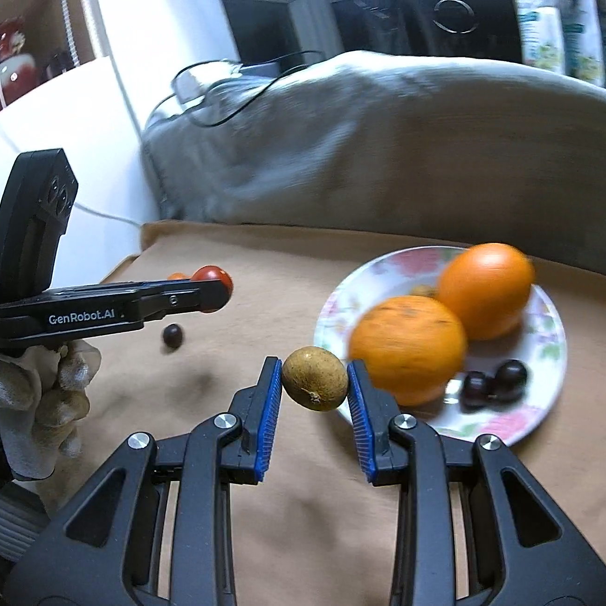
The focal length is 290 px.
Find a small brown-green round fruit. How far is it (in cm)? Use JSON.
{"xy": [314, 379], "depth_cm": 10.5}
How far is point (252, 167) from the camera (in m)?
0.30
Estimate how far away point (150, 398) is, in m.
0.23
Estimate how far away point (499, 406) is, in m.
0.14
